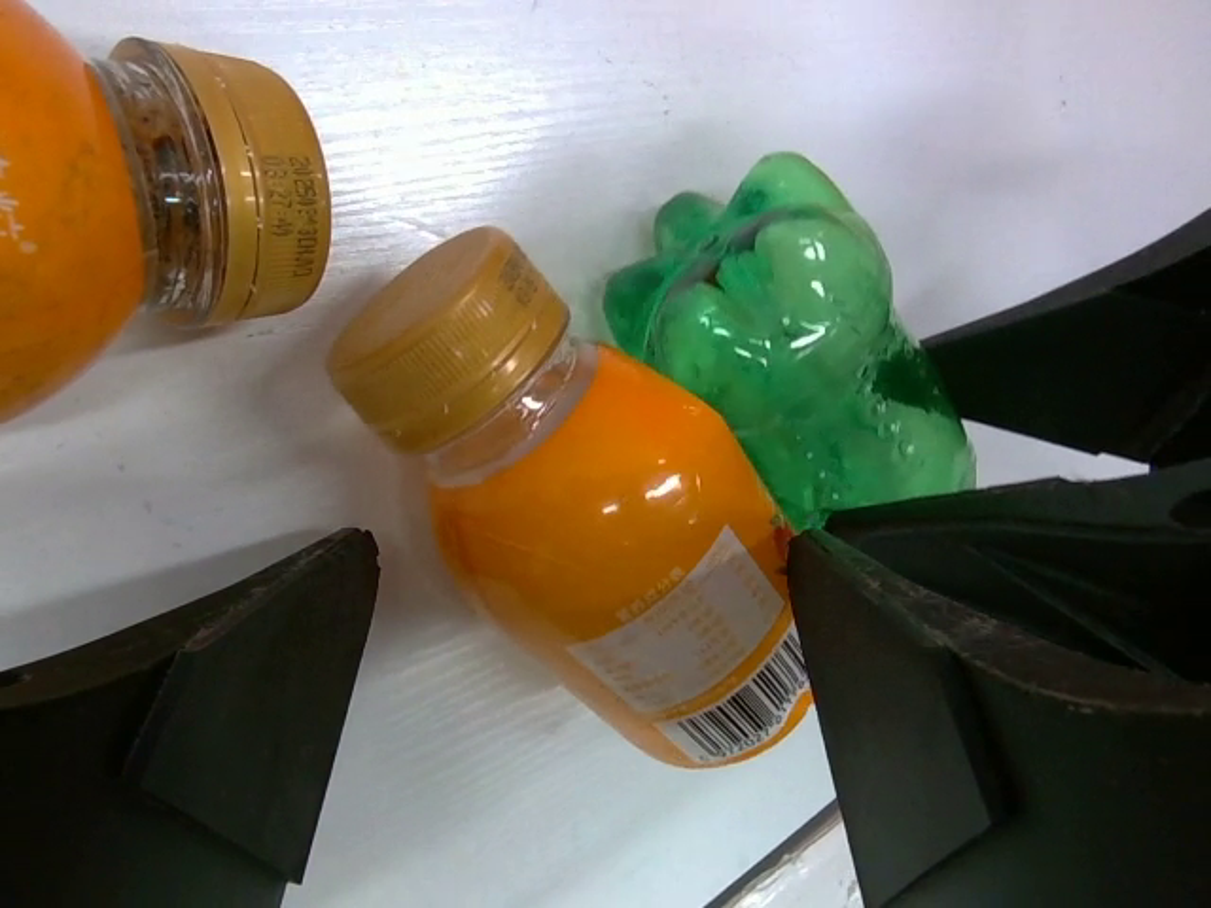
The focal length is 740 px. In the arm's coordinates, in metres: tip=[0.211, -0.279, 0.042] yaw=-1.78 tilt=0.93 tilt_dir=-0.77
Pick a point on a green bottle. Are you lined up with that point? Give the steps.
Green bottle: pixel (759, 303)
Going straight down, the gripper lands at: (581, 545)
Offset right in the picture ≈ 0.034 m
Offset up in the picture ≈ 0.048 m
Picture right, in the arm's axes = (cos(yaw), sin(yaw)) = (cos(-1.78), sin(-1.78)) = (-0.208, -0.978)
Picture up, in the arm's axes = (-sin(yaw), cos(yaw)) = (0.978, -0.208)
Move = offset right · picture right + offset up · picture up = 0.034 · (-0.208, -0.978) + 0.048 · (0.978, -0.208) = (0.040, -0.043) m
Goal = tip + move = (0.211, -0.279) + (0.040, -0.043) = (0.251, -0.322) m
Length of the move = √(0.040² + (-0.043)²) = 0.059 m
Lined up (within 0.02 m)? 0.059 ≥ 0.02, so no
